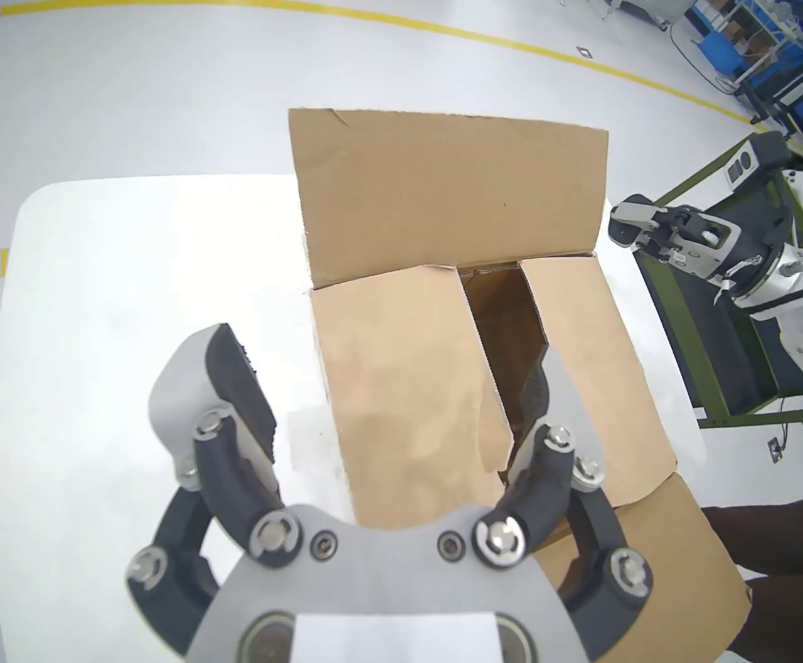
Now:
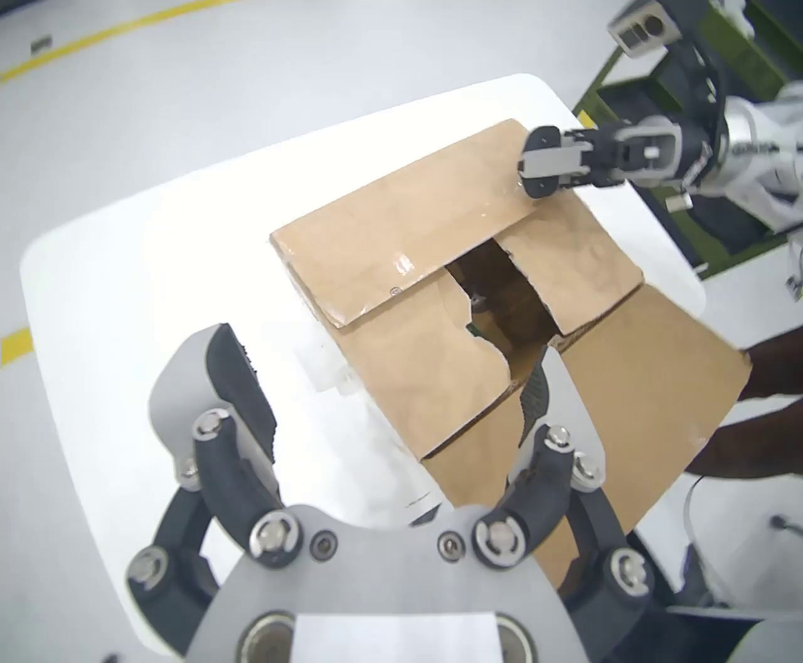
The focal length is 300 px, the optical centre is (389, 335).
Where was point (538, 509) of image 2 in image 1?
on the gripper
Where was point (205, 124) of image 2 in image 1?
[269, 118]
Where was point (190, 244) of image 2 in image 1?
[207, 249]
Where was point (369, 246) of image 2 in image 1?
[400, 346]
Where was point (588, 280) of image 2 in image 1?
[617, 449]
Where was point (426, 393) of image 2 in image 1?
hidden
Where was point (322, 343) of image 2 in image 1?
[310, 403]
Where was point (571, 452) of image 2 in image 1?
on the gripper
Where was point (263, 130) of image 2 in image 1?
hidden
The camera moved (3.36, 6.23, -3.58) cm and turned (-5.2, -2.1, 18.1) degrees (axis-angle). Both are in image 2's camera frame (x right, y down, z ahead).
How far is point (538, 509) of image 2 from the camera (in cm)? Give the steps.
Same point in image 1: it moves with the camera, so can't triangulate
Estimated depth ≈ 6.3 cm
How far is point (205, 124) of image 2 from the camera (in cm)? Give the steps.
Same point in image 1: (269, 118)
Lens distortion: too large to triangulate
Estimated depth ≈ 122.2 cm
